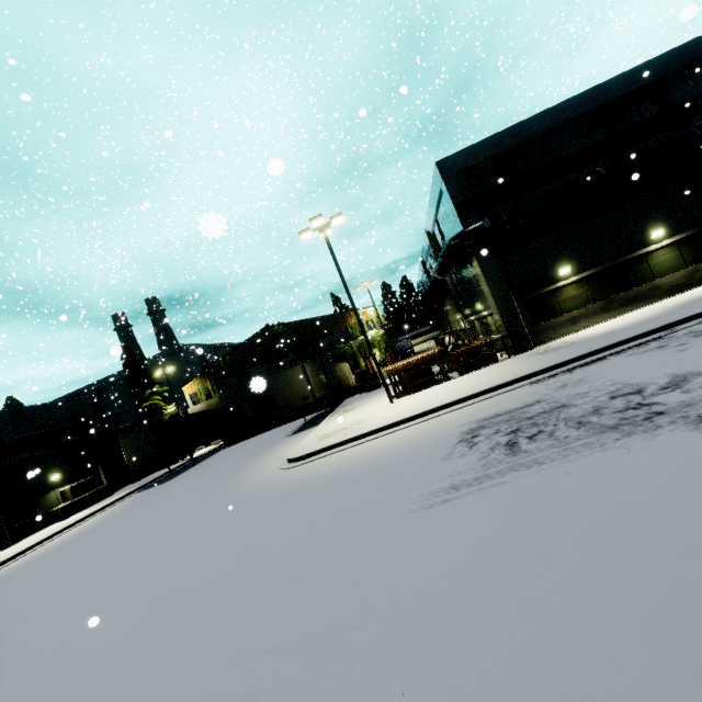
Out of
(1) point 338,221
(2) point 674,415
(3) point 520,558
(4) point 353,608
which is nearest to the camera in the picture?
(3) point 520,558

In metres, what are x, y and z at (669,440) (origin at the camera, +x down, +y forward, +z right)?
(1.38, 5.41, 4.91)

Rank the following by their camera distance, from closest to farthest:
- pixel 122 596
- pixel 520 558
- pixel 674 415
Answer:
pixel 520 558
pixel 674 415
pixel 122 596

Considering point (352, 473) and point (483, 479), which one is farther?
point (352, 473)

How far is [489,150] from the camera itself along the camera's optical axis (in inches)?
714

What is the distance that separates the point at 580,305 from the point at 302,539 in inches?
705

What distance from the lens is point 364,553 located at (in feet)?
18.4

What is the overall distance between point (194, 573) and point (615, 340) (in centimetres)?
1412

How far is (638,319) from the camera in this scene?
46.5 ft

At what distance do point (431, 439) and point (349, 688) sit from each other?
725 cm

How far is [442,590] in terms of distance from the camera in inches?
163

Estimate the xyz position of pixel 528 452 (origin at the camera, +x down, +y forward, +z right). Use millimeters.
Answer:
(1992, 6891, 3478)

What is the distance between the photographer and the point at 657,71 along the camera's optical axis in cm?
1681

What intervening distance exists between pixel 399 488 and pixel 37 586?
1250 centimetres

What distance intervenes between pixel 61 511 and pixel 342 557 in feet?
88.3

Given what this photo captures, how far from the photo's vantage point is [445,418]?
11.9 metres

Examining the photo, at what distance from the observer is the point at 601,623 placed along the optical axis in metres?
3.04

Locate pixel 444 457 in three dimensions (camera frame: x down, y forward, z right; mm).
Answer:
(2545, 8352, 2231)

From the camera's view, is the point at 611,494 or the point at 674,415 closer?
the point at 611,494

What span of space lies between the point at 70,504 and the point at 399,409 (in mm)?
24346

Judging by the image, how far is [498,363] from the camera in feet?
55.9

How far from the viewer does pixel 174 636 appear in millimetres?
5402

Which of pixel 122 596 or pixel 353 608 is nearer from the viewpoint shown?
pixel 353 608
